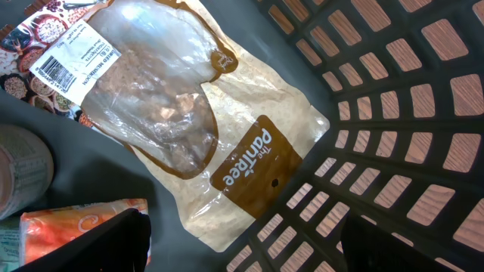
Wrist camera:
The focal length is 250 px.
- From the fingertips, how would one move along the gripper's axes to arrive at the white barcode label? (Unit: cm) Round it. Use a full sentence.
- I can touch the white barcode label with my fingertips by moving 11cm to the left, 4cm up and 10cm forward.
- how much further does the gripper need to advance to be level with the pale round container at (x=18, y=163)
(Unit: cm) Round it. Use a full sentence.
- For the fingertips to be even with the pale round container, the arm must advance 6cm.
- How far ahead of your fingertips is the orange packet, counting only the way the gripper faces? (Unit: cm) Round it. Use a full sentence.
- The fingertips would come level with the orange packet after a forward move of 5cm.
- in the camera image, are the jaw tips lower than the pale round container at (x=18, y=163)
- Yes.
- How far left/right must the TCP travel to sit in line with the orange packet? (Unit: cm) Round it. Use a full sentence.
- The off-center distance of the orange packet from the gripper centerline is 11cm to the left.
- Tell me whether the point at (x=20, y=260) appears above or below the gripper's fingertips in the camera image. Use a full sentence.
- The point at (x=20, y=260) appears below the gripper's fingertips in the camera image.
